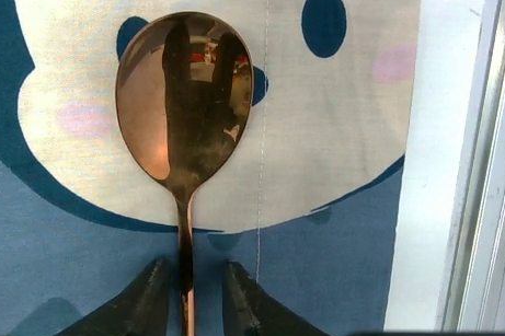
I need to line up with the spoon seen at (x=183, y=100). How far sideways? No need to be exact. Use a full sentence.
With respect to the gripper tips, the lateral displacement of the spoon seen at (x=183, y=100) is 3 millimetres left.
Along the gripper's forward direction, how far do the fingertips have left to the spoon seen at (x=183, y=100)? No need to be exact. Use a full sentence.
The remaining forward travel before the fingers are even with the spoon seen at (x=183, y=100) is 18 millimetres.
